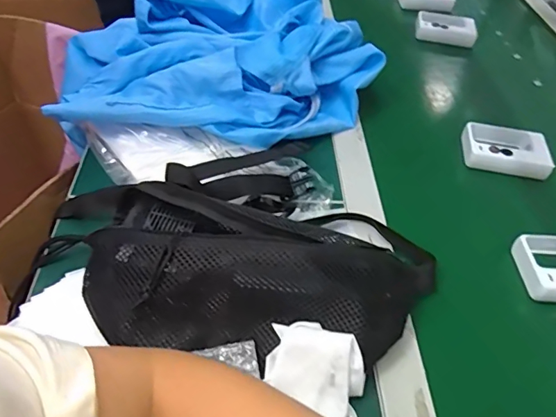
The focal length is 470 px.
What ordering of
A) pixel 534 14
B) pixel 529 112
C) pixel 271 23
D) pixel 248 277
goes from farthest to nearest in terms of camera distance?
pixel 534 14
pixel 529 112
pixel 271 23
pixel 248 277

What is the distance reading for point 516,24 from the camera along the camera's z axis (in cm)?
95.3

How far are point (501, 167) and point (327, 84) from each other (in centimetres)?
23.7

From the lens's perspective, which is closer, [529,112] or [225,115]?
[225,115]

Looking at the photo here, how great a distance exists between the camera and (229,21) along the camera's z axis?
0.67 m

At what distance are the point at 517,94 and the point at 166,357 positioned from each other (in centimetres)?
71.1

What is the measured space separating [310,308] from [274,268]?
0.142ft

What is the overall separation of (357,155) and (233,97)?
0.546 feet

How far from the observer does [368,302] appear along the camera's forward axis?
0.39m

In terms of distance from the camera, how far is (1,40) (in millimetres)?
923

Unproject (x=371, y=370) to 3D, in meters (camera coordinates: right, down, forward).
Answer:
(0.074, 0.128, 0.385)

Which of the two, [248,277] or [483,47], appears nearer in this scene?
[248,277]

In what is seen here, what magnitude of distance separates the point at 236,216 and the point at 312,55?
0.967 feet

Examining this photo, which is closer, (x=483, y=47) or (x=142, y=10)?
(x=142, y=10)

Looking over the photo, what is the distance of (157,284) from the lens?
37.1cm

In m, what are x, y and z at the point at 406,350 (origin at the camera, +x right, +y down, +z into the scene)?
(0.107, 0.117, 0.405)

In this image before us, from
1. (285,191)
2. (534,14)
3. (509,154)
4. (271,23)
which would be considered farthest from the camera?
(534,14)

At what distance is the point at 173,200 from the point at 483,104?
2.051 ft

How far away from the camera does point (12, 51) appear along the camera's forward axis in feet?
3.20

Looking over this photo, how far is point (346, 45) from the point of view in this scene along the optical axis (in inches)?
24.04

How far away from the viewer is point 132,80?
549mm

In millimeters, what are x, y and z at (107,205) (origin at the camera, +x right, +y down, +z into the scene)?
(-172, -3, 467)

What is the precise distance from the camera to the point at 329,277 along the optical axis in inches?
15.21
